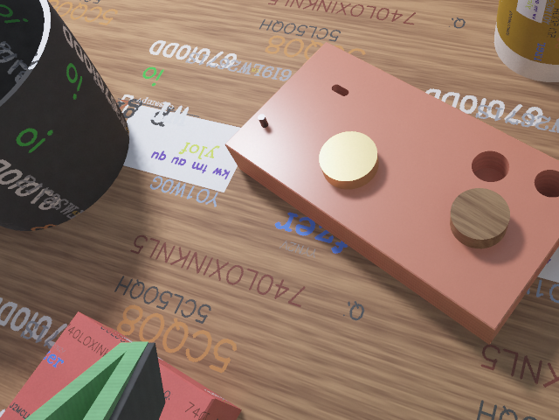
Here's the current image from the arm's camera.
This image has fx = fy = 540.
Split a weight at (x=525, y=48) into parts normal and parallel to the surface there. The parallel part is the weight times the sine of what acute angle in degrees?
90 deg
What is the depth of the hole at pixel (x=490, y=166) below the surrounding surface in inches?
0.6 in
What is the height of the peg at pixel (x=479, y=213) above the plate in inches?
0.4 in
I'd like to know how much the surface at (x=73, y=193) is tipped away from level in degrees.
83 deg
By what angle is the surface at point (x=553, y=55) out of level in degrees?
90 deg
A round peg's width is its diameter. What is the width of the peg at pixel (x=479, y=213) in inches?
1.0 in
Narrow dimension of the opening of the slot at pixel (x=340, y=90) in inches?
0.2 in
